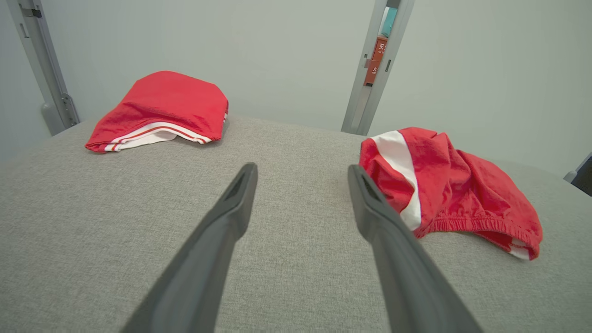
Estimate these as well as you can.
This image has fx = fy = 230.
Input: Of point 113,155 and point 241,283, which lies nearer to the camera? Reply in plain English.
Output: Point 241,283 is closer to the camera.
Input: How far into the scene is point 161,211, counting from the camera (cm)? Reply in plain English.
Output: Depth: 23.5 cm.
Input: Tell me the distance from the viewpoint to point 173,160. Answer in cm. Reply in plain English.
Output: 30.6 cm from the camera.
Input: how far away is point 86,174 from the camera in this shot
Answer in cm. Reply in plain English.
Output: 26.5 cm.
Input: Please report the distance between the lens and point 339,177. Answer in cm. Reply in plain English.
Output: Around 32.2 cm.
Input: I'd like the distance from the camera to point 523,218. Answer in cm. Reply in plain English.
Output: I'd estimate 26.3 cm.
